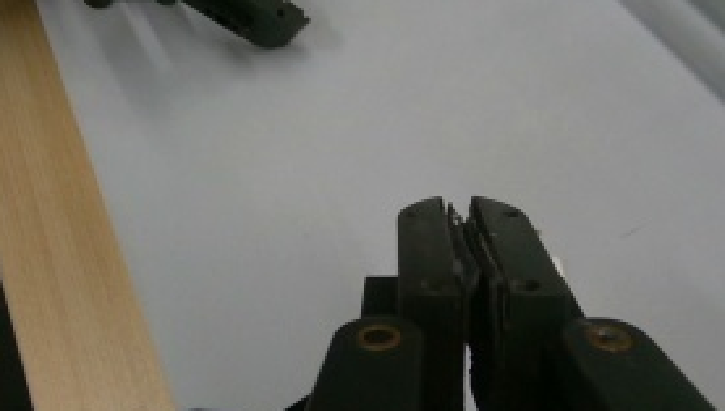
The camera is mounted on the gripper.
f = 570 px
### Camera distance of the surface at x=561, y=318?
Approx. 7.4 centimetres.

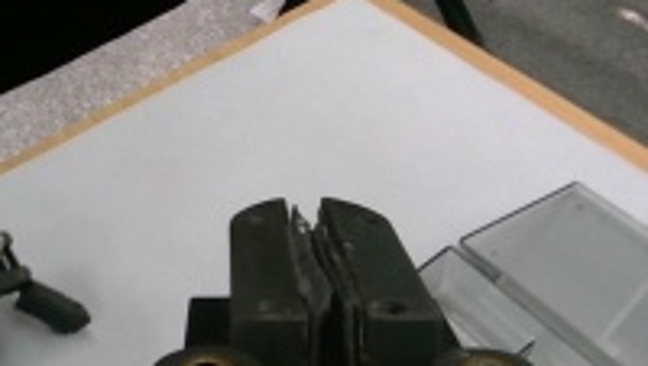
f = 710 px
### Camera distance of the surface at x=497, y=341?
Approx. 39.0 centimetres.

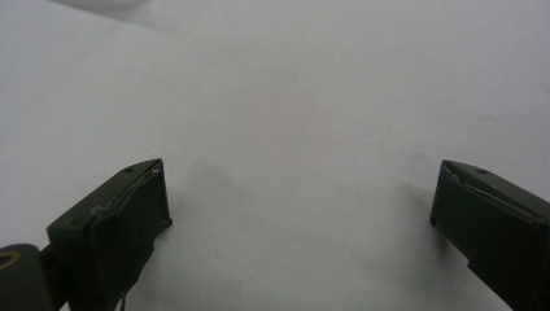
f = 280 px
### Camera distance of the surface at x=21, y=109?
Approx. 11.9 centimetres.

